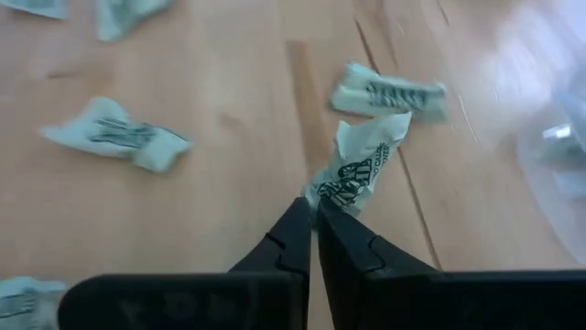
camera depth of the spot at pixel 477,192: 0.132 m
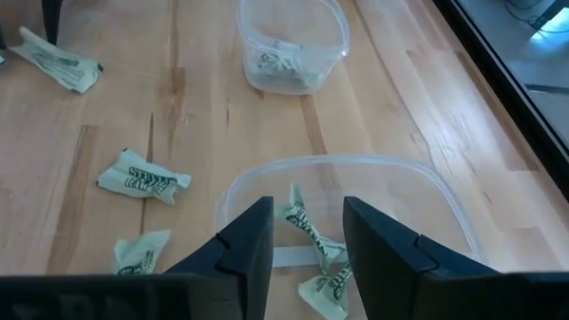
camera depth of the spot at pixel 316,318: 0.177 m
